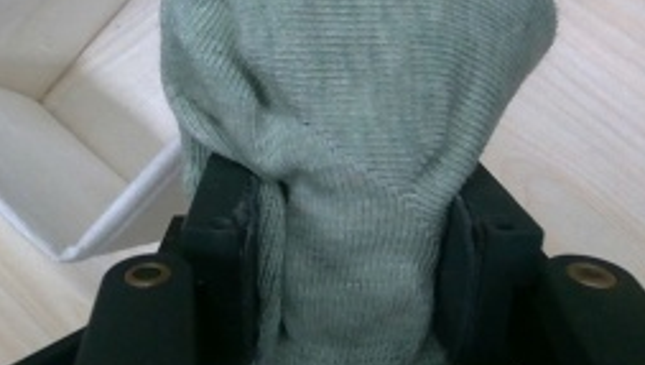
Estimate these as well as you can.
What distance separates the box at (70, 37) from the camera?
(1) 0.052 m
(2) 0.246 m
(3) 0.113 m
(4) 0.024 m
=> 2
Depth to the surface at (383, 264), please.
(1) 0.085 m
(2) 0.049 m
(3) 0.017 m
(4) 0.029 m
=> 1
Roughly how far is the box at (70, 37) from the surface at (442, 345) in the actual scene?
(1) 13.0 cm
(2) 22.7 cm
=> 2
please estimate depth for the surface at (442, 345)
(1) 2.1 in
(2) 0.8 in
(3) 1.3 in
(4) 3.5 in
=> 4
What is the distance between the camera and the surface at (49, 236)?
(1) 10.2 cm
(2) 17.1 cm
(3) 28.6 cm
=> 2
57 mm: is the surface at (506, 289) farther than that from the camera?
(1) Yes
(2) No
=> 1
